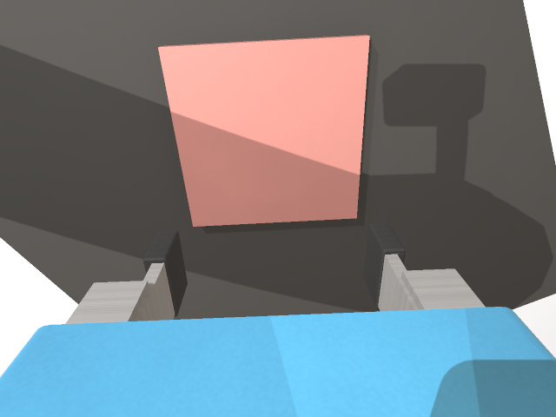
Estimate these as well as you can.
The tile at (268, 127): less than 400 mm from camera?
Yes.

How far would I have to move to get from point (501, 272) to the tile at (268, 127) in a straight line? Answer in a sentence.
It's about 188 mm.

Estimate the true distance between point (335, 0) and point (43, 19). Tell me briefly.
Straight line: 134 mm.

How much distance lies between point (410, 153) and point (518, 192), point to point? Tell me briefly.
Straight line: 74 mm.

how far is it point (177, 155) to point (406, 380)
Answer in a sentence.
I get 170 mm.

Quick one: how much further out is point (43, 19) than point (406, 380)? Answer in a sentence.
Point (43, 19) sits 111 mm further back.

